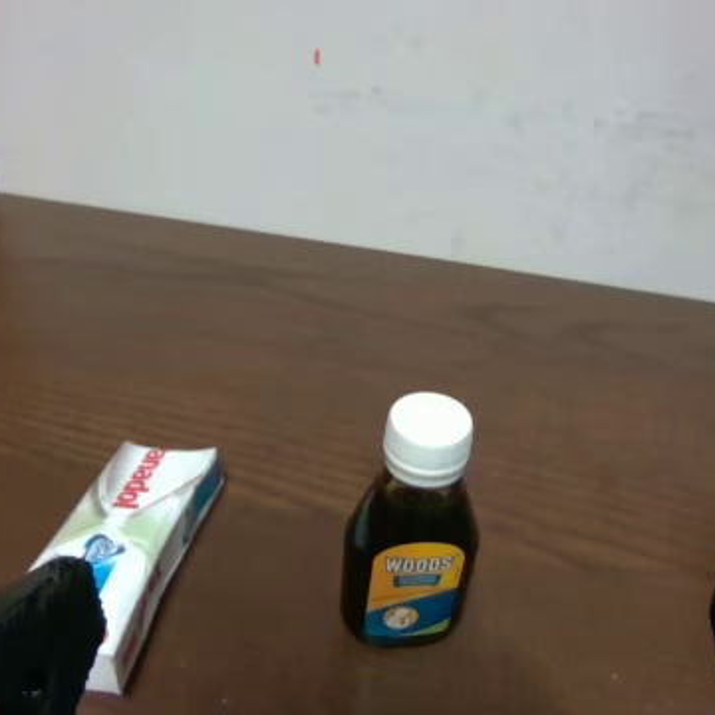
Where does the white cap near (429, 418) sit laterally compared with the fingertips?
right by 1.3 centimeters
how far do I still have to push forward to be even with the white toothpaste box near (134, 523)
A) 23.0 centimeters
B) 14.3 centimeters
B) 14.3 centimeters
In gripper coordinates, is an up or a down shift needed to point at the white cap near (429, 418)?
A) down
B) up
A) down
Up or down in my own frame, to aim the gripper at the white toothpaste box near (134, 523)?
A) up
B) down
B) down
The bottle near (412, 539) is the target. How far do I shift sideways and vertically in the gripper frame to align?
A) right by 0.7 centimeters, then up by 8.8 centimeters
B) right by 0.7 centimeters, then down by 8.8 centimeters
B) right by 0.7 centimeters, then down by 8.8 centimeters
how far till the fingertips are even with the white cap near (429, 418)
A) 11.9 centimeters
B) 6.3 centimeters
A) 11.9 centimeters
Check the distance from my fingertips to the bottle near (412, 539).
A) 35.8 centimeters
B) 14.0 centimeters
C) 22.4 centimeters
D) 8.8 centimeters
B) 14.0 centimeters
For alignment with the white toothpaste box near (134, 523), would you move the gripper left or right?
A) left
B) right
A) left
